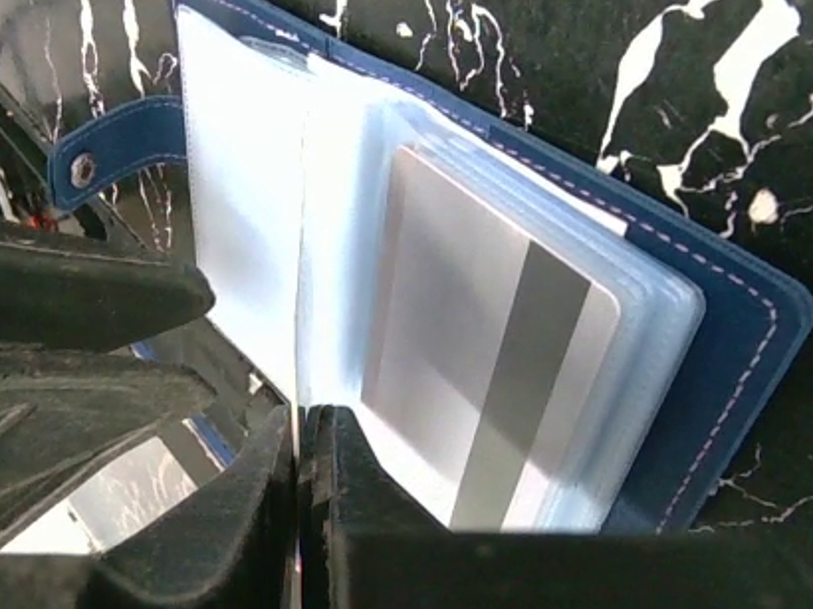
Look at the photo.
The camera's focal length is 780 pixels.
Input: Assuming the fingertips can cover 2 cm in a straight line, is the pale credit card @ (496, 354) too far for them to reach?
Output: Yes
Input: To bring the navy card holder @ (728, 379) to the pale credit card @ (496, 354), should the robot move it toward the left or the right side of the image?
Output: left
